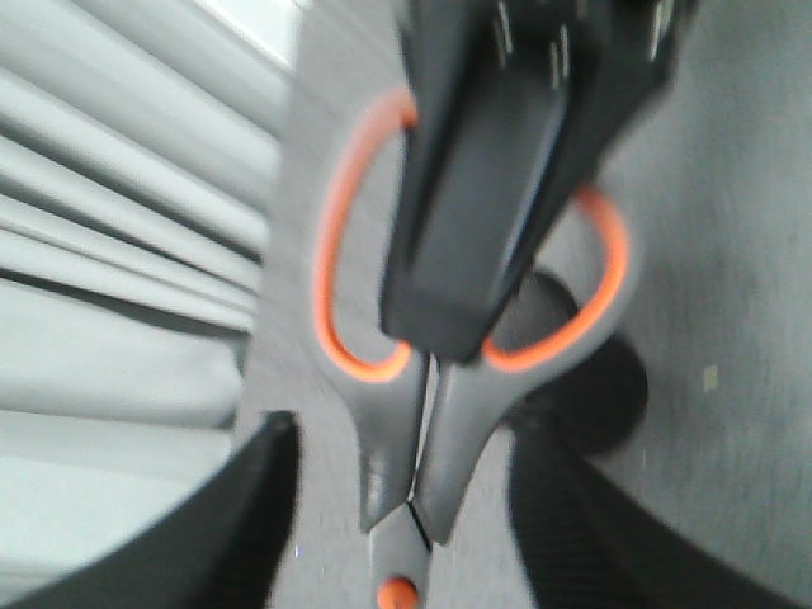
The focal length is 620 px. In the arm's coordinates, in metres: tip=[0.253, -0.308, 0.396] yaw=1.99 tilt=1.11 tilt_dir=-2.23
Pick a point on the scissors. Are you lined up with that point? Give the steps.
Scissors: pixel (410, 495)
Going straight down, the gripper lands at: (796, 586)
Offset right in the image ~ -0.030 m
Offset up in the image ~ 0.004 m
Image right, in the arm's axes = (cos(yaw), sin(yaw)) = (cos(1.99), sin(1.99)) = (-0.407, 0.913)
Image up, in the arm's axes = (-sin(yaw), cos(yaw)) = (-0.913, -0.407)
Move = offset right * image right + offset up * image up = -0.030 * (-0.407, 0.913) + 0.004 * (-0.913, -0.407) = (0.009, -0.029) m
Goal = tip + move = (0.253, -0.308) + (0.009, -0.029) = (0.262, -0.337) m
Distance to move = sqrt(0.009**2 + (-0.029)**2) = 0.030 m
Lined up (within 0.02 m)? 0.030 >= 0.02, so no
